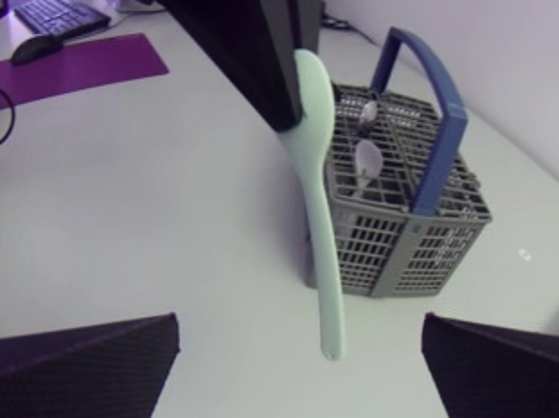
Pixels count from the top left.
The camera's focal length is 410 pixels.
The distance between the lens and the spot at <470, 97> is 789 mm.
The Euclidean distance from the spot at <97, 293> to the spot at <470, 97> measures 793 mm.
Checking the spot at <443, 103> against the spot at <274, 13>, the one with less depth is the spot at <274, 13>.
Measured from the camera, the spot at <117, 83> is 654 mm away.
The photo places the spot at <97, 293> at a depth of 354 mm.
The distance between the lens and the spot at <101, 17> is 852 mm.
